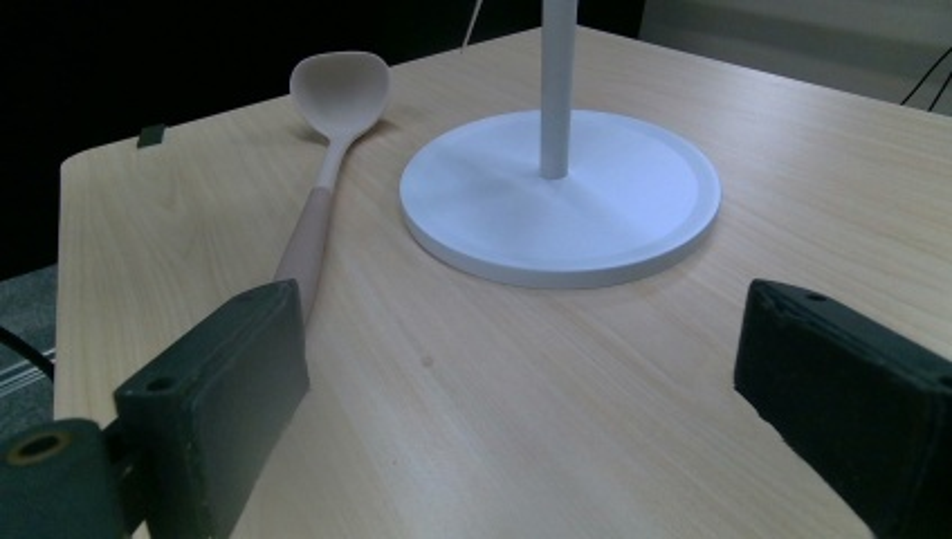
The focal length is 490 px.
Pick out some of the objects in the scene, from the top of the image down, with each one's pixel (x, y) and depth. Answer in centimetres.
- beige ladle: [344, 95], 42.0 cm
- white round stand: [634, 198], 29.8 cm

